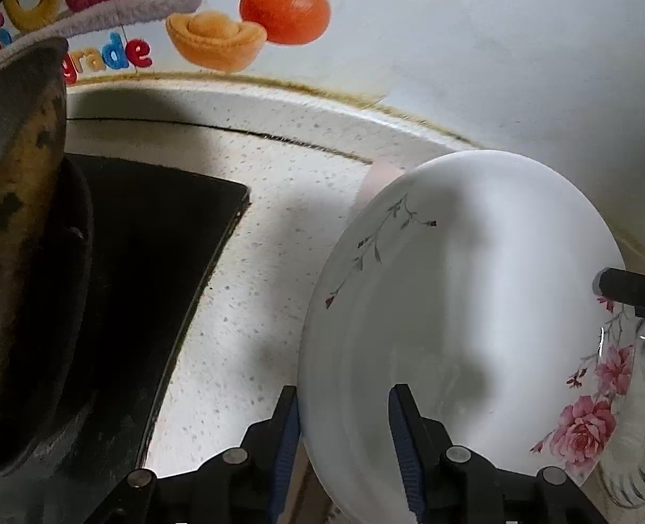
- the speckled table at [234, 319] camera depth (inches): 8
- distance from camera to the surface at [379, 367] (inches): 6
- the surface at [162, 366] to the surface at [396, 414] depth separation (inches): 3
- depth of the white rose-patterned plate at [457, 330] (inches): 6
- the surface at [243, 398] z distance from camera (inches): 7
